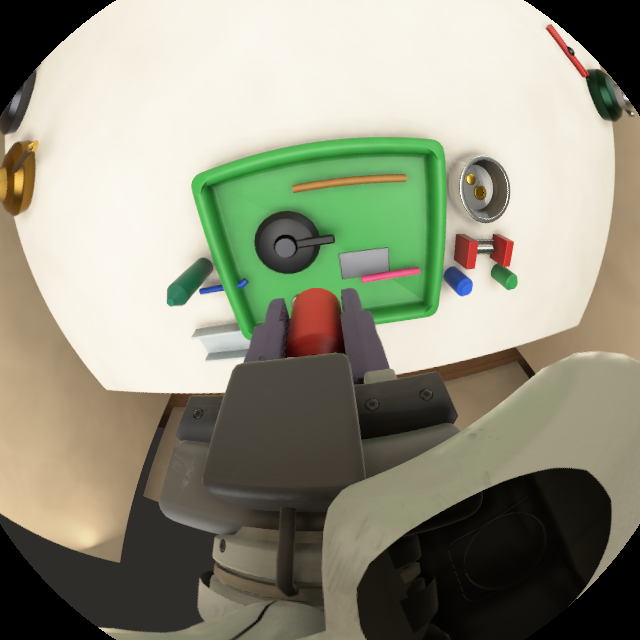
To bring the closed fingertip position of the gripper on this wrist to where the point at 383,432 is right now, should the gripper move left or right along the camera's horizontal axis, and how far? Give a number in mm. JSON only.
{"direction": "right", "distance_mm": 21}

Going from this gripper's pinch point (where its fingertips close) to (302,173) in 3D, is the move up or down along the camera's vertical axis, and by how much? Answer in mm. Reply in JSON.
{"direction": "up", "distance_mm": 194}

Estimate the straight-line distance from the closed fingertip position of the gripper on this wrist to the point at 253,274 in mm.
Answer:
235

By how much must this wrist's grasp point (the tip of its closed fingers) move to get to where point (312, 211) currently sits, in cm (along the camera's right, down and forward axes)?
(-0.8, -14.9, 14.4)

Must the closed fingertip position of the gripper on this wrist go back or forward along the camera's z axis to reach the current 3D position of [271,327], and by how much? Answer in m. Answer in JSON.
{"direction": "back", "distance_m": 0.033}

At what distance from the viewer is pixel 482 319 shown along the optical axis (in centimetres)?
43.8

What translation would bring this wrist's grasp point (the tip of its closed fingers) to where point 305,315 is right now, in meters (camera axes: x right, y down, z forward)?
(-0.005, 0.004, -0.026)

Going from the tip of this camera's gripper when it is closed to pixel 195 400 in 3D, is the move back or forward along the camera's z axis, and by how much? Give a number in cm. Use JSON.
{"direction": "back", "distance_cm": 8.3}

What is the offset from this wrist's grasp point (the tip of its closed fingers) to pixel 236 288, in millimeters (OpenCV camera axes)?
(-130, -44, 189)

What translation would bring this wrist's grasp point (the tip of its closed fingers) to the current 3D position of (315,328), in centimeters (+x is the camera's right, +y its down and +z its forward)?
(0.1, 1.1, -3.8)

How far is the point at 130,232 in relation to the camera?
30.1cm

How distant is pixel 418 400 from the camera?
0.063 metres

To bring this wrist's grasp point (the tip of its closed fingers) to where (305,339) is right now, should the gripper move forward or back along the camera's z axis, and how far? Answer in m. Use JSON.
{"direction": "back", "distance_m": 0.041}

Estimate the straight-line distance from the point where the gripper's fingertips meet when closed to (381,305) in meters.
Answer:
0.264

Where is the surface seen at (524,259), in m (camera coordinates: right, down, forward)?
(0.447, -0.132, 0.346)

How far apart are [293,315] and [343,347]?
0.040 metres

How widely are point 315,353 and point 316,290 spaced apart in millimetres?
54

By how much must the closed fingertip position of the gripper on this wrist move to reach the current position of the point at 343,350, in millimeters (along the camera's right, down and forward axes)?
(16, 23, -37)

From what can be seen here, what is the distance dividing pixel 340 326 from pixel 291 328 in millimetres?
28

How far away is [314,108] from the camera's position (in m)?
0.220
